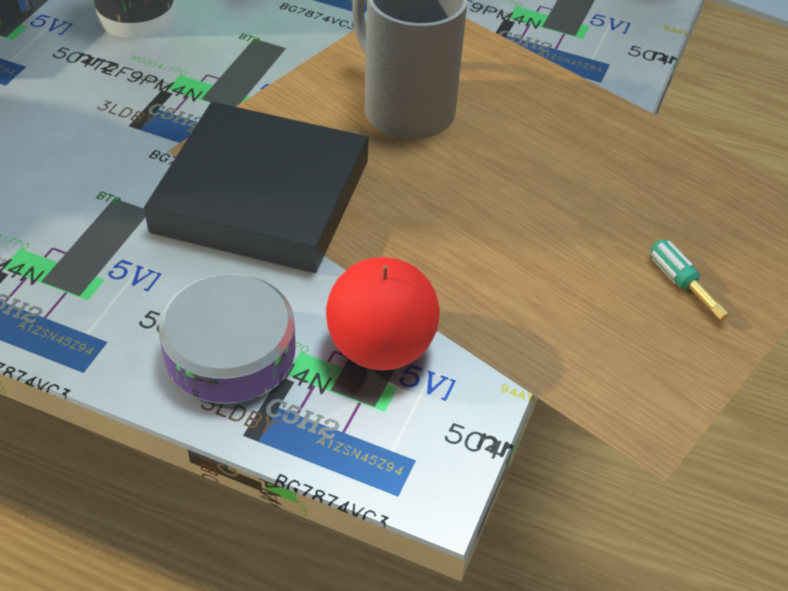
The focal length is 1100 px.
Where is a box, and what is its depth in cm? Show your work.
Location: (258, 186)
Opposite edges: (172, 163), (347, 206)
Apparent size = √((347 - 172)² + (206 - 163)²) = 180 px
Actual size ≈ 13.0 cm
Depth = focal length × actual size / apparent size = 1100 × 13.0 / 180 = 79.4 cm
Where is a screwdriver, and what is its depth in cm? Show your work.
Location: (684, 274)
Opposite edges: (654, 243), (725, 319)
Apparent size = √((725 - 654)² + (319 - 243)²) = 104 px
Actual size ≈ 7.5 cm
Depth = focal length × actual size / apparent size = 1100 × 7.5 / 104 = 79.3 cm
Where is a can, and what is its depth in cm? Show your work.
Location: (228, 338)
Opposite edges: (161, 345), (294, 332)
Apparent size = √((294 - 161)² + (345 - 332)²) = 134 px
Actual size ≈ 8.2 cm
Depth = focal length × actual size / apparent size = 1100 × 8.2 / 134 = 67.3 cm
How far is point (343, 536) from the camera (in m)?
1.304
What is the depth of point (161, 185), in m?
0.779
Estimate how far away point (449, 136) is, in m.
0.868
